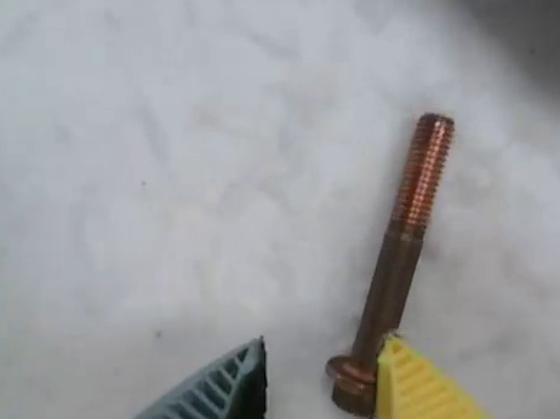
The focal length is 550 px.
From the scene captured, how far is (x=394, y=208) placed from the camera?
144 mm

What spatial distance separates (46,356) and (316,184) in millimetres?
99

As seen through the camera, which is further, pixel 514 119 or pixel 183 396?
pixel 514 119

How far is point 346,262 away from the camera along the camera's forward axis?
0.501 ft

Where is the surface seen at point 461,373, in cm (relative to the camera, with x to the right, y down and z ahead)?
(5.2, 4.7, 15.3)

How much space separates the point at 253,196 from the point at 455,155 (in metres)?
0.06

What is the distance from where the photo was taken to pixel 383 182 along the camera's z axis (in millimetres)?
148

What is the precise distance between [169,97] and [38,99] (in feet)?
0.12

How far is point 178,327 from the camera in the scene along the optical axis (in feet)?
0.53

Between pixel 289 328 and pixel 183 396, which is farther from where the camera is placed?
pixel 289 328

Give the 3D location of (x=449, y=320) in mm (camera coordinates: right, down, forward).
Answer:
(48, 31, 151)

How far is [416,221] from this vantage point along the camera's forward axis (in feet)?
0.46

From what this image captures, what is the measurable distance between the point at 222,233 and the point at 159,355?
43 millimetres

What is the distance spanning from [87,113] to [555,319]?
141 mm

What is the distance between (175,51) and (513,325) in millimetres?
119

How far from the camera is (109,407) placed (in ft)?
0.55

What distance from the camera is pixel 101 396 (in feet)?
0.55

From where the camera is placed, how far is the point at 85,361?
16.8 cm

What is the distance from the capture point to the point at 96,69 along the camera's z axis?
0.15 metres

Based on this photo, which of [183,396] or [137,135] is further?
[137,135]

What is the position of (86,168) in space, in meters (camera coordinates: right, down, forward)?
(-0.055, -0.011, 0.159)
